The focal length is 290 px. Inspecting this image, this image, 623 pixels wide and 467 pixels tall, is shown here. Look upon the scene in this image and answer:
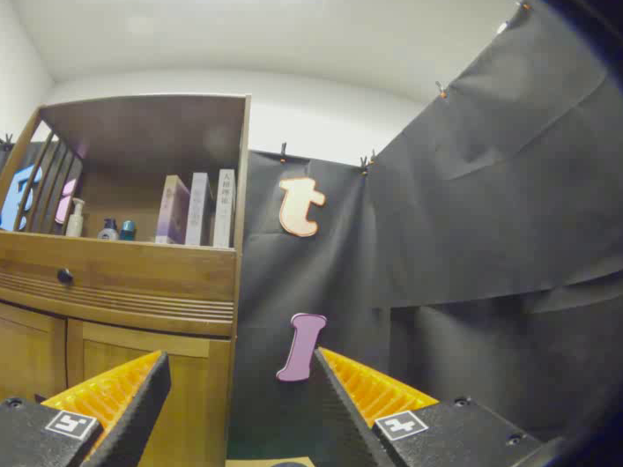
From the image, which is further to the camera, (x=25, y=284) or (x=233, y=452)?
(x=233, y=452)

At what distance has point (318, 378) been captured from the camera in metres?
0.13

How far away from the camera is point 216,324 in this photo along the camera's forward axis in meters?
0.37

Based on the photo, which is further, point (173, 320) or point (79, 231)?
point (79, 231)

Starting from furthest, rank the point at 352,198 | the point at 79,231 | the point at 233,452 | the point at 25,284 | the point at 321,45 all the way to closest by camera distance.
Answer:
the point at 321,45, the point at 352,198, the point at 233,452, the point at 79,231, the point at 25,284

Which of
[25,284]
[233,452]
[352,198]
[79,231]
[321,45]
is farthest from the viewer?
[321,45]

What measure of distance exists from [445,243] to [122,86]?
97.78 inches

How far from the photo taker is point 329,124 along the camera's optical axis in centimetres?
202.8

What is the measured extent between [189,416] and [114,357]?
0.517 ft

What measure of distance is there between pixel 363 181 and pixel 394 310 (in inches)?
27.89

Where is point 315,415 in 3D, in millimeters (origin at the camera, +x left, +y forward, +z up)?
(-66, 892, -791)

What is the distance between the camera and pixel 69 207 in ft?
2.09

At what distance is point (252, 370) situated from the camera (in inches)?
34.52

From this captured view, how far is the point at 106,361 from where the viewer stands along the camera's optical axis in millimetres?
302

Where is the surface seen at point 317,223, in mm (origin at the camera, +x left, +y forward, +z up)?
(-26, 1146, 46)

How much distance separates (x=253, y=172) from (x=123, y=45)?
1.79m

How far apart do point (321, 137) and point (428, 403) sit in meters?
2.04

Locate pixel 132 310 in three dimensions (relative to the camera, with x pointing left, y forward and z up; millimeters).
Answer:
(253, 334, -129)

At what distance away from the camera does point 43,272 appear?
298 millimetres

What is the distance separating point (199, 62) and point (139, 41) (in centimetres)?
56.0

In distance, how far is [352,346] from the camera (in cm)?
100.4

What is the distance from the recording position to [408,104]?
2507 millimetres

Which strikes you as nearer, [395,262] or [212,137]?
[212,137]
